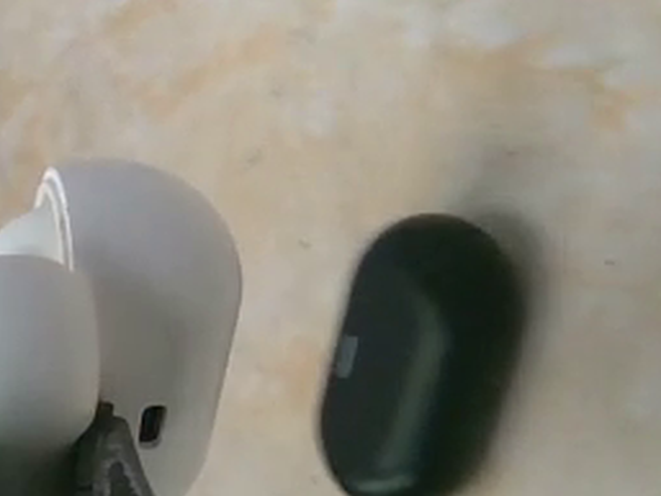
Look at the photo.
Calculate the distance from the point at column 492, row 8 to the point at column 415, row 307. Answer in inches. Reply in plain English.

Straight-line distance, the point at column 492, row 8 to the point at column 415, row 307: 2.6 in.

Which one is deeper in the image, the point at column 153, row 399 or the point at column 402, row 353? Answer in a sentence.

Given the point at column 402, row 353 and the point at column 153, row 399, the farther one from the lens is the point at column 402, row 353.

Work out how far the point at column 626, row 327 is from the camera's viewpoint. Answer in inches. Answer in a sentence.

The distance between the lens and the point at column 626, row 327 is 8.8 in.

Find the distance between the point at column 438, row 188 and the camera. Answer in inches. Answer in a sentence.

Seen from the camera, the point at column 438, row 188 lies at a depth of 10.3 in.

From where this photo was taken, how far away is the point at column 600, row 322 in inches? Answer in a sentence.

In this image, the depth of the point at column 600, row 322 is roughly 9.0 in.

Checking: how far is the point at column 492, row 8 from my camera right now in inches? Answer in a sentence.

The distance from the camera to the point at column 492, row 8 comes out to 9.9 in.

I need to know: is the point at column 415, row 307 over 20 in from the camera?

no

